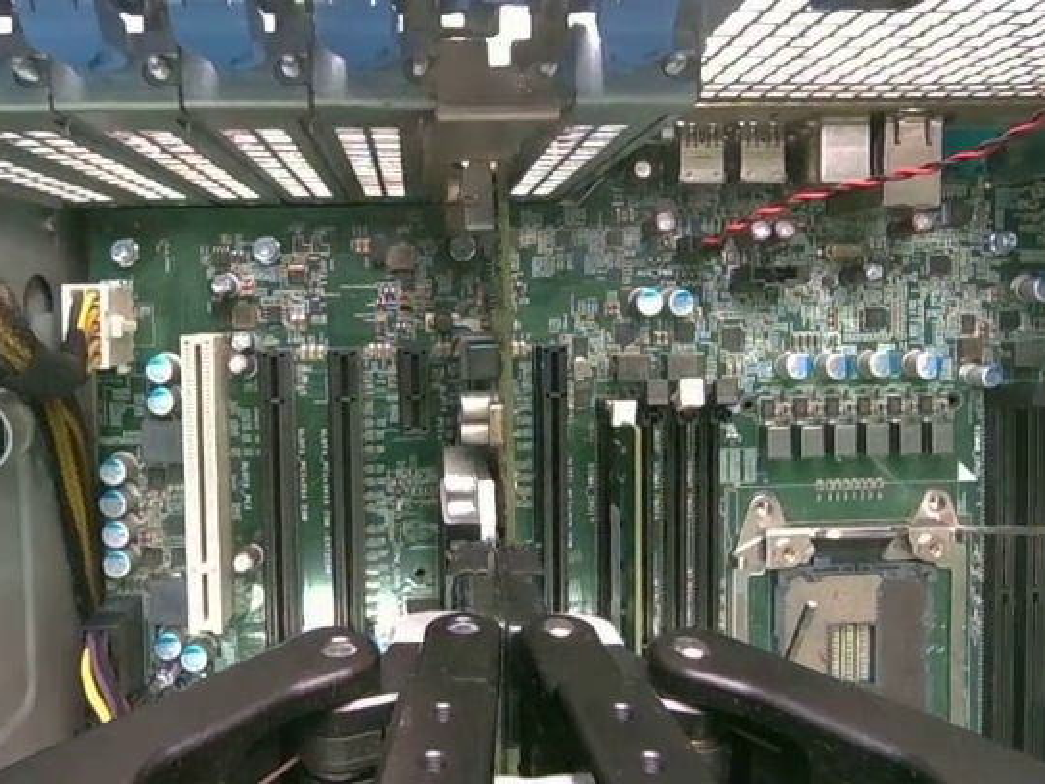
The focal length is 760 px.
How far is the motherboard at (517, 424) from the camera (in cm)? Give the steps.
Physical size ≈ 27.5 cm
Endpoints: (98, 406), (984, 445)
Size in the image = sqrt((984 - 98)^2 + (445 - 406)^2) = 887 px
Depth = focal length * physical size / size in the image = 760 * 27.5 / 887 = 23.6 cm
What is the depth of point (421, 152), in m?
0.157
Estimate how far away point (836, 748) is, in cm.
8.4
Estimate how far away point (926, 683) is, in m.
0.237
